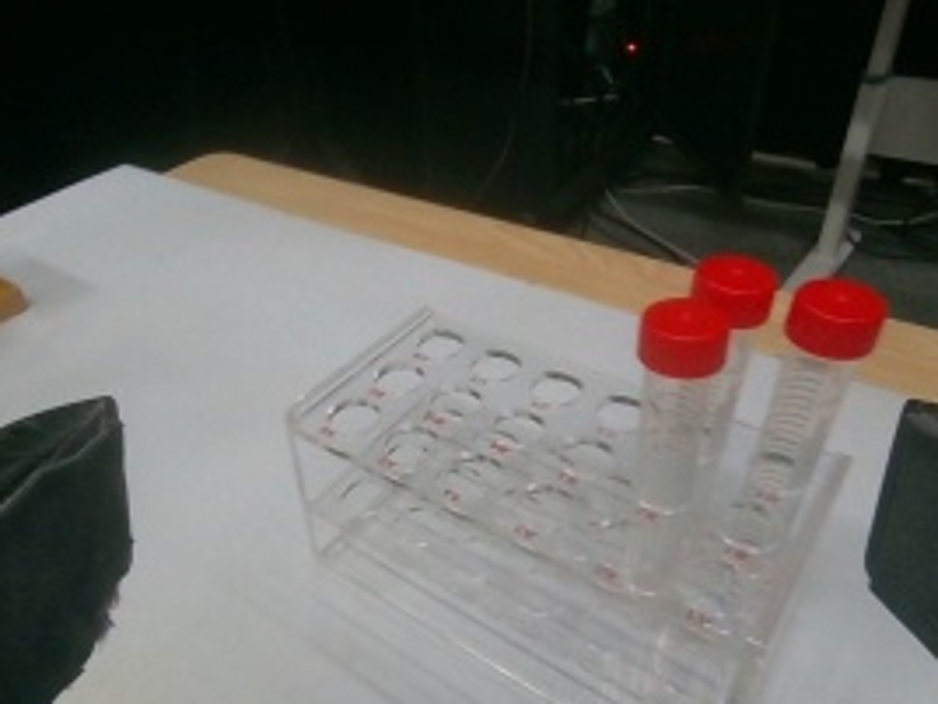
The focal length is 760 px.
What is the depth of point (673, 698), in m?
0.237
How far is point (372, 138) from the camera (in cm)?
161.6
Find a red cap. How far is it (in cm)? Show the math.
Position in the image: (684, 323)
Edge pixels: (642, 337), (726, 337)
Size in the image = 726 - 642 = 84 px
True size ≈ 1.9 cm
Depth = focal length · true size / size in the image = 760 · 1.9 / 84 = 17.2 cm
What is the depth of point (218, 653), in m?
0.263
